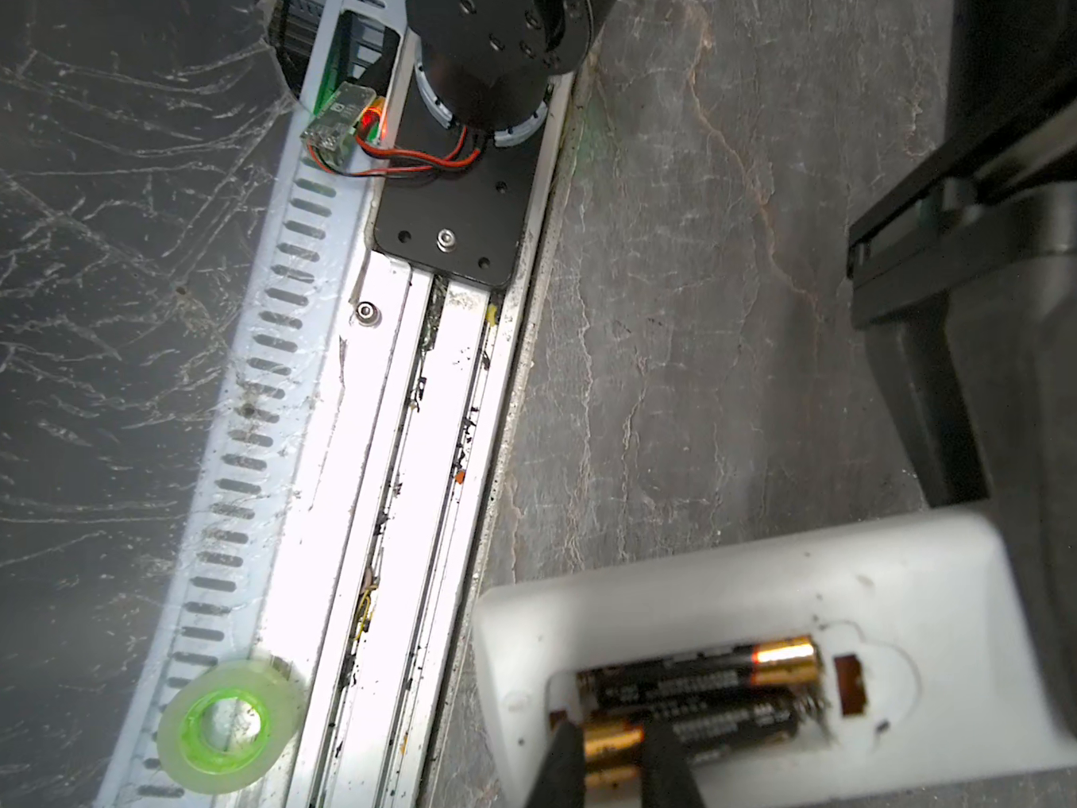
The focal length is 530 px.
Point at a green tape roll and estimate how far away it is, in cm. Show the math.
Position in the image: (206, 769)
Opposite edges: (184, 688), (272, 765)
Size in pixels = √((272 - 184)² + (765 - 688)²) = 117 px
Actual size ≈ 5.0 cm
Distance from the camera = focal length · actual size / size in pixels = 530 · 5.0 / 117 = 22.6 cm
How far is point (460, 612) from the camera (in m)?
0.28
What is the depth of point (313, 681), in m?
0.26
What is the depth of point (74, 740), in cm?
23.0
